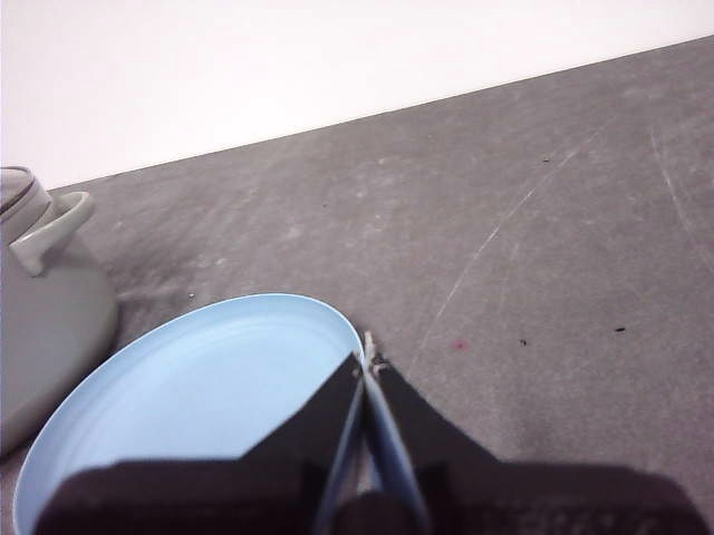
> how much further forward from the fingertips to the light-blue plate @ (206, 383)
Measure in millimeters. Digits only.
165
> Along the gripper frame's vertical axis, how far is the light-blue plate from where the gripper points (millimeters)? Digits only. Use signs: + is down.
+119
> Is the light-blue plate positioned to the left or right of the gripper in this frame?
left
